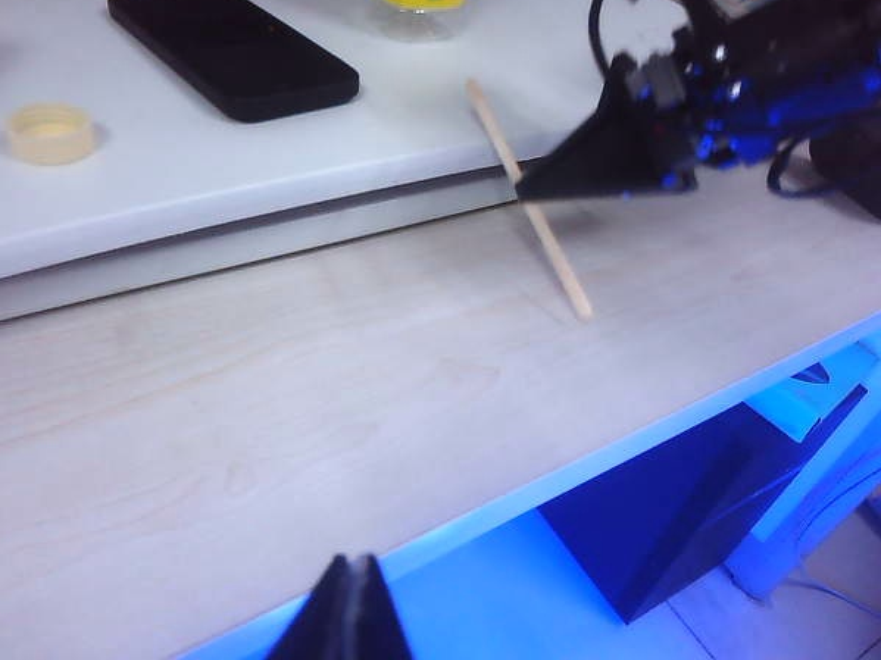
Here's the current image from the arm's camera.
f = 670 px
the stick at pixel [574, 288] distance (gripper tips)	11 in
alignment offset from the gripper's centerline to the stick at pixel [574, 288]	right: 3 in, down: 3 in
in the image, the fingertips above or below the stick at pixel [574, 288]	below
